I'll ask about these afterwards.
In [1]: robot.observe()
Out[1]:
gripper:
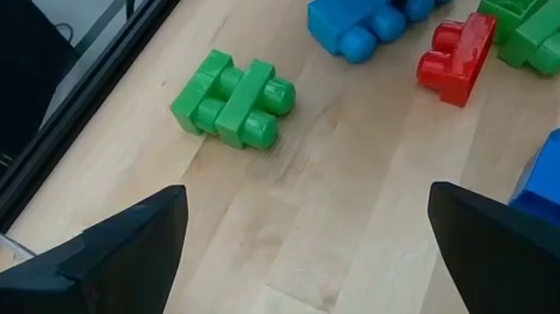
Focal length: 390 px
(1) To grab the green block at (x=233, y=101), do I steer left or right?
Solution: left
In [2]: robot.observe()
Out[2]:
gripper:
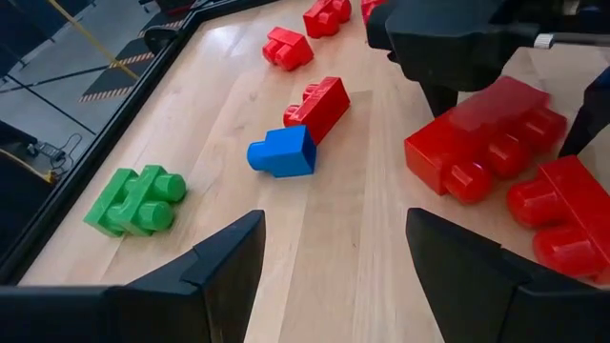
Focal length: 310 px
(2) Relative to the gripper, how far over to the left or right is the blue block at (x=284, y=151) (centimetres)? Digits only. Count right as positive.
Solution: -3.0
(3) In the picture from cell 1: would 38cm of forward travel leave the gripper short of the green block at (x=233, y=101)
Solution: No
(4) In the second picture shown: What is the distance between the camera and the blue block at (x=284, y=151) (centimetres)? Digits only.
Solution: 25.9
